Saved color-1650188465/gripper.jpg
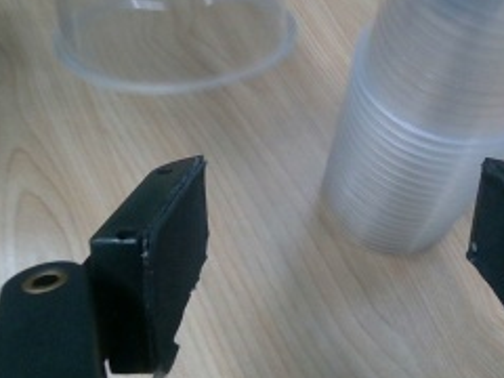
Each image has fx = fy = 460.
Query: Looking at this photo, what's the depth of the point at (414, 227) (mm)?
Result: 194 mm.
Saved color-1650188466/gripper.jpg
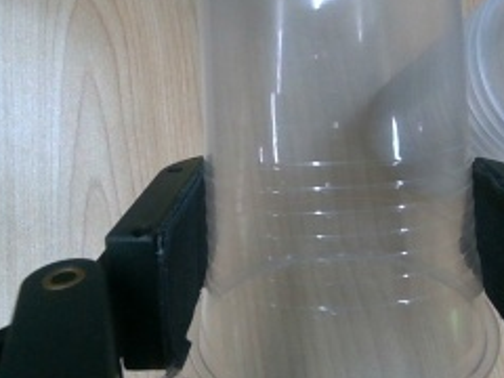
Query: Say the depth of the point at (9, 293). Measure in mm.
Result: 195 mm.
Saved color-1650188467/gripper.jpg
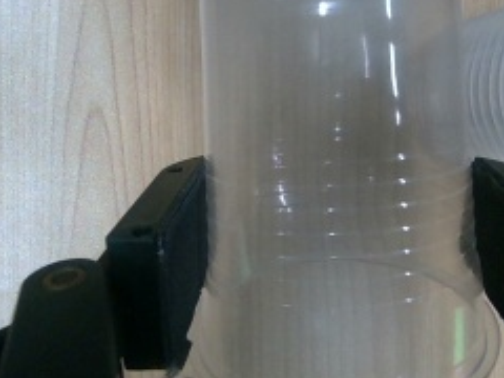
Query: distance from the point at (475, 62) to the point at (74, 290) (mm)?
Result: 150 mm.
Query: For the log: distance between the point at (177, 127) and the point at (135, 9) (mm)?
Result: 47 mm.
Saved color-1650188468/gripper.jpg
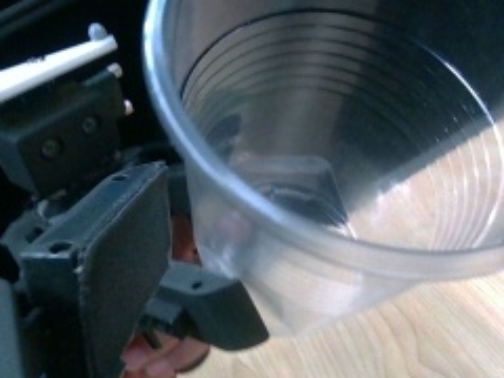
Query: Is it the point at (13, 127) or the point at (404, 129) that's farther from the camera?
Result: The point at (13, 127).
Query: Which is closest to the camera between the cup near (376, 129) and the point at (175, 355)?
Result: The cup near (376, 129).
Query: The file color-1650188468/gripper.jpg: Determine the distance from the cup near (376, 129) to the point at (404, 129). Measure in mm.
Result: 7 mm.
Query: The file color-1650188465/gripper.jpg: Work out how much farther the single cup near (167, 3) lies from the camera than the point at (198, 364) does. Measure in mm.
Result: 123 mm.
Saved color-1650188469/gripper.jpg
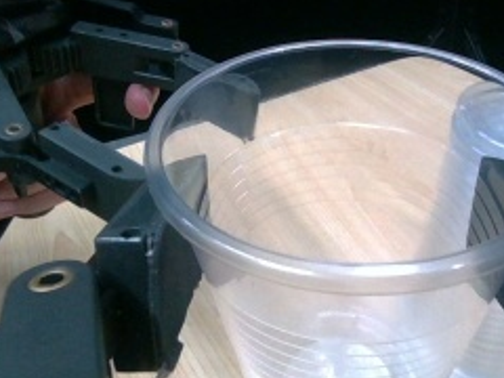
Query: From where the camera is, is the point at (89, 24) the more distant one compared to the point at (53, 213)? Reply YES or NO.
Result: NO.
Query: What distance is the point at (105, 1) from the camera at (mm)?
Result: 206 mm.
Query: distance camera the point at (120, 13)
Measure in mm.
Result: 203 mm.
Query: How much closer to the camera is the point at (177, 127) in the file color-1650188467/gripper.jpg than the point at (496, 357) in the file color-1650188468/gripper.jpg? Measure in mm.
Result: 94 mm.
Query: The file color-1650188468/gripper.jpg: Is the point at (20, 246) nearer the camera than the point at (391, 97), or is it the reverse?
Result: The point at (391, 97).
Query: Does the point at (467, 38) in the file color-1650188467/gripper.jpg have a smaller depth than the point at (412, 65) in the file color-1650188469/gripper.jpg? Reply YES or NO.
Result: NO.
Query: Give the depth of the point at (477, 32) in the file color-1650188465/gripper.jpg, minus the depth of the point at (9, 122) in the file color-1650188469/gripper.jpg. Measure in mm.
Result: -32 mm.
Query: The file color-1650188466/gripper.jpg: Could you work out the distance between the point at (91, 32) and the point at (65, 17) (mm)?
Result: 13 mm.
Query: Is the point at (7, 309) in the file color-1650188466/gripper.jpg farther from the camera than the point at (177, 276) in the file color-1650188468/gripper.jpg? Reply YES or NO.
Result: YES.
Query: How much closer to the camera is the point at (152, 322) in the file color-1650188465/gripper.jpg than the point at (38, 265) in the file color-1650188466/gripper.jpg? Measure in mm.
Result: 124 mm.
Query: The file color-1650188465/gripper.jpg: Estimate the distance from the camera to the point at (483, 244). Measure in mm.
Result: 92 mm.
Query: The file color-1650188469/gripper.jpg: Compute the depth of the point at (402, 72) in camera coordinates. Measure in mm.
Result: 89 mm.
